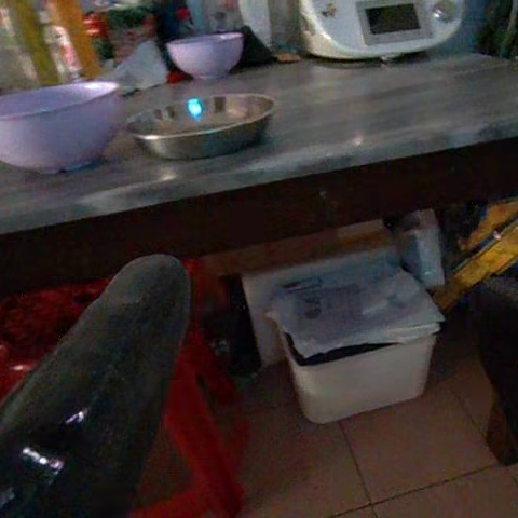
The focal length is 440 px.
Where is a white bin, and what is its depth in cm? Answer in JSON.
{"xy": [365, 382], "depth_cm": 94.8}
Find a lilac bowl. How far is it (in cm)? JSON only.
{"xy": [55, 128], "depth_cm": 38.1}
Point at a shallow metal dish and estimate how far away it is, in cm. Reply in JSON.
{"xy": [199, 137], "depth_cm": 39.2}
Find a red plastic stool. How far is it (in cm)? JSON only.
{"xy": [24, 328], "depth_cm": 64.9}
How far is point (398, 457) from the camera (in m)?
0.922
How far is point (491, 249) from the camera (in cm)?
91.4
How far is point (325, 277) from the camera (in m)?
1.026
